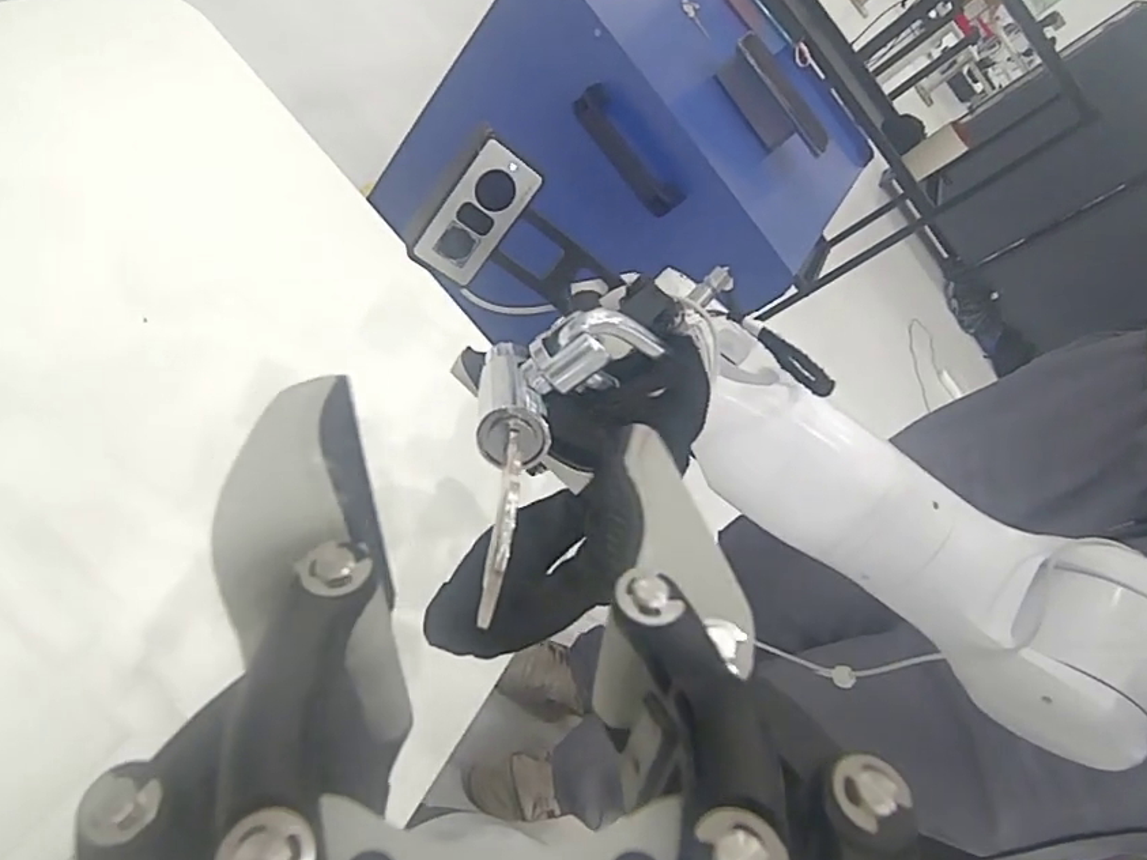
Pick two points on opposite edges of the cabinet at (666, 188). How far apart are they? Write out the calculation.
Actual span ~ 41.0 cm
Edges: (461, 53), (795, 273)
Span in the image = sqrt((795 - 461)**2 + (273 - 53)**2) = 400 px
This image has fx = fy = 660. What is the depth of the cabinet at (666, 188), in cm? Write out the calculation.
Distance from the camera = focal length * actual span / span in the image = 660 * 41.0 / 400 = 67.7 cm
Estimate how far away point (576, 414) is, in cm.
19.6
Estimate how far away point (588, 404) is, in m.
0.20
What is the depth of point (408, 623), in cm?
44.2
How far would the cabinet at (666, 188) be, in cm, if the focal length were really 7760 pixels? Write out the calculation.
Distance from the camera = focal length * actual span / span in the image = 7760 * 41.0 / 400 = 795.4 cm
